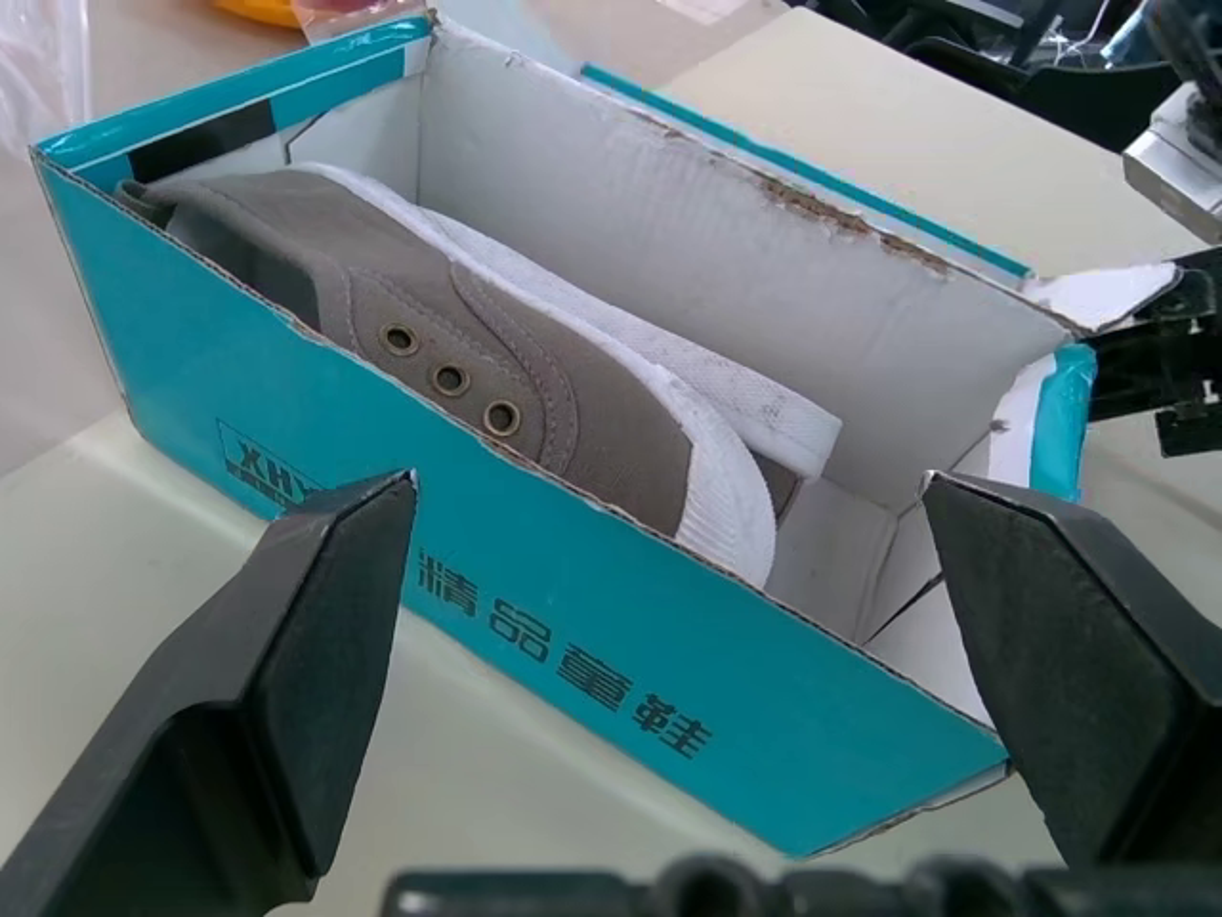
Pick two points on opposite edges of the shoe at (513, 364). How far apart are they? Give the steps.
Actual size ≈ 15.4 cm
Opposite edges: (226, 178), (774, 533)
Size in pixels = √((774 - 226)² + (533 - 178)²) = 653 px
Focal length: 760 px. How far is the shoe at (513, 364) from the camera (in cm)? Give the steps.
Depth = focal length × actual size / size in pixels = 760 × 15.4 / 653 = 17.9 cm
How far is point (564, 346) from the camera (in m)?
0.18
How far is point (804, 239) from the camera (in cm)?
23.2
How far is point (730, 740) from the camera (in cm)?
16.8
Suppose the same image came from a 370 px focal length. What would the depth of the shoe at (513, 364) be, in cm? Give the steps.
Depth = focal length × actual size / size in pixels = 370 × 15.4 / 653 = 8.7 cm
